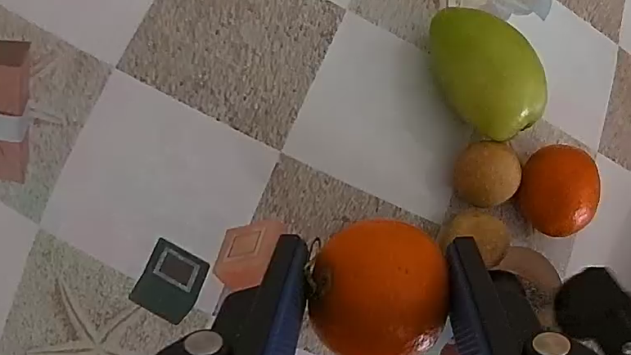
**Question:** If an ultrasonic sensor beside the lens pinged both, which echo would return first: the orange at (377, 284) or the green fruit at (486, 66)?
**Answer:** The orange

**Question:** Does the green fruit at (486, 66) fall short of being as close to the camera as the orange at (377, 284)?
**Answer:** Yes

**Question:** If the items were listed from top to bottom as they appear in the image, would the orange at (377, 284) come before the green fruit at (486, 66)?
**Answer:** No

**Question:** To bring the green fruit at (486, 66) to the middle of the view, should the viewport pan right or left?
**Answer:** Right

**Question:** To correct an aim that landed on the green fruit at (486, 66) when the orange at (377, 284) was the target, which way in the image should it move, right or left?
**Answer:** Left

